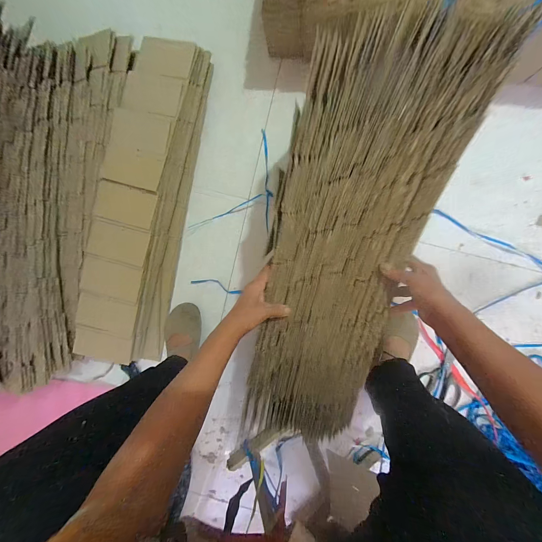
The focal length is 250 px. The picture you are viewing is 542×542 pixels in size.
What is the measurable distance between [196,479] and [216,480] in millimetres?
56

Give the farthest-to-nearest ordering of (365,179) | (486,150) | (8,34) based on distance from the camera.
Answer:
(486,150)
(8,34)
(365,179)

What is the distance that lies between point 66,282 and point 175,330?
0.26 metres

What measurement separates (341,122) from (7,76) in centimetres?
62.3

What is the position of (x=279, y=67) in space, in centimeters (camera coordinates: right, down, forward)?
(2.1, -46.6, 59.8)

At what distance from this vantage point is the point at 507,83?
0.56 meters

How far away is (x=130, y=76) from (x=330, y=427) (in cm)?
84.5

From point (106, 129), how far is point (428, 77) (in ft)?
2.10

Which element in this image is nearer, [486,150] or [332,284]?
[332,284]

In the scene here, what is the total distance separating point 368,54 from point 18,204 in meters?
0.69

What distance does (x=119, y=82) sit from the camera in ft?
1.94

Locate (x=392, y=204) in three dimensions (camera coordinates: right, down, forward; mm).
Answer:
(194, -105, 399)

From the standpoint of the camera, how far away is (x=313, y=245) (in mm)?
431

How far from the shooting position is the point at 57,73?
564mm

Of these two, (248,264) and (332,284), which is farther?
(248,264)

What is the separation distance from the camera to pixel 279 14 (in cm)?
48.5

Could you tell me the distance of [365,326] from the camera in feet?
1.43

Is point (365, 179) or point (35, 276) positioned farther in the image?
point (35, 276)

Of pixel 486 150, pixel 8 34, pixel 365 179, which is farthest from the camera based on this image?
pixel 486 150

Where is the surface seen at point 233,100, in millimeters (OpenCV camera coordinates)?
(-88, -410, 630)

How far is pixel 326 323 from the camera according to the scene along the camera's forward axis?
44.1 cm

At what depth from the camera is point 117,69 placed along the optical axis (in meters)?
0.59

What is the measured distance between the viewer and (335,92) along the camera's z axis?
0.38 m
